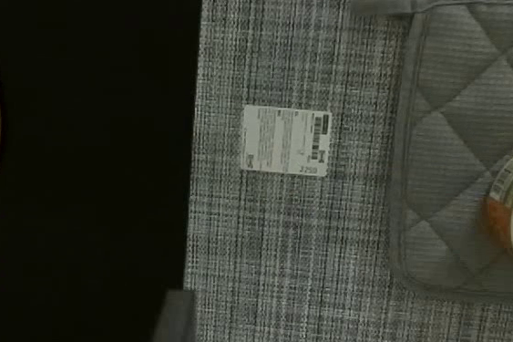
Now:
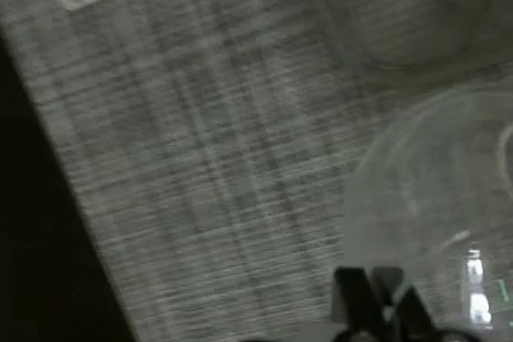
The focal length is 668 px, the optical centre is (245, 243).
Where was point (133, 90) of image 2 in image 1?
[257, 228]
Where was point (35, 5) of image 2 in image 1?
[222, 157]
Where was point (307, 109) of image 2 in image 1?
[356, 282]
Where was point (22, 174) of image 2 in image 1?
[156, 245]
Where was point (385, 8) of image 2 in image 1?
[426, 250]
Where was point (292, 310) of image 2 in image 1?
out of view
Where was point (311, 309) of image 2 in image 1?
out of view
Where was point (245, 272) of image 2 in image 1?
out of view
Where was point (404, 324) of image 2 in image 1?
on the gripper
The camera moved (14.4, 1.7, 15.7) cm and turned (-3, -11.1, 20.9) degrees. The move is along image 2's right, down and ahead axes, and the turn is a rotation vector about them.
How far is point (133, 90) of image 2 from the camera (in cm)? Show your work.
In image 1: (257, 228)
Lens distortion: small
Without the rotation = (257, 228) rotated by (3, 11.1, -20.9) degrees = (373, 166)
Disparity in x = 373 - 133 = 240 px
Pixels from centre = 373 - 245 = 128 px
Depth = (focal length × move right - pixels from centre × move ahead) / disparity = (668 × 14.4 - 128 × 15.7) / 240 = (9619.2 - 2009.6) / 240 = 7609.6 / 240 = 31.7 cm
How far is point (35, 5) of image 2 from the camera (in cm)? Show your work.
In image 1: (222, 157)
Lens distortion: small
Without the rotation = (222, 157) rotated by (3, 11.1, -20.9) degrees = (313, 112)
Disparity in x = 313 - 35 = 278 px
Pixels from centre = 313 - 245 = 68 px
Depth = (focal length × move right - pixels from centre × move ahead) / disparity = (668 × 14.4 - 68 × 15.7) / 278 = (9619.2 - 1067.6) / 278 = 8551.6 / 278 = 30.8 cm
